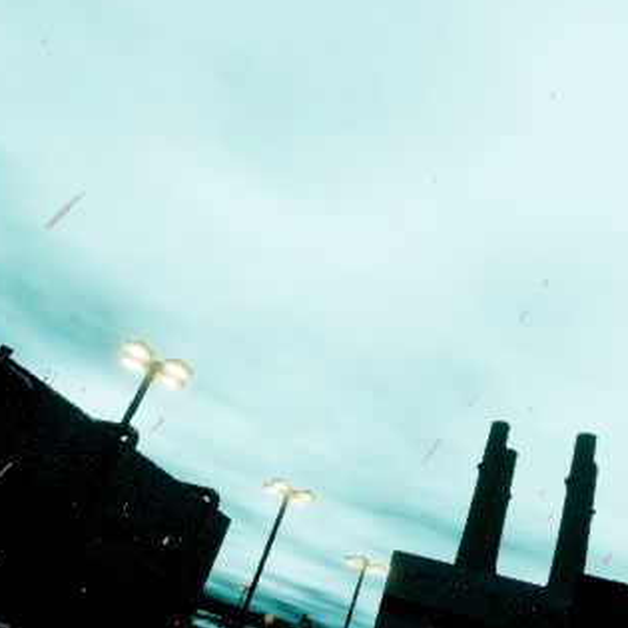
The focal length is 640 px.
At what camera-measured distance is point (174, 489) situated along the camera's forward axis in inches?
2308

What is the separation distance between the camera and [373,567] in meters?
35.6

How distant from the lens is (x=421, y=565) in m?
34.5

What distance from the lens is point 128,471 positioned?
175 ft

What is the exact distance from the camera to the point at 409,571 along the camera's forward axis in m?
34.6

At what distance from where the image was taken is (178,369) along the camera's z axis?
19894mm

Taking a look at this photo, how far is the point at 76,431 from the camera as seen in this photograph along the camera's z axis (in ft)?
160

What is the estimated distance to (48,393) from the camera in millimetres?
46641
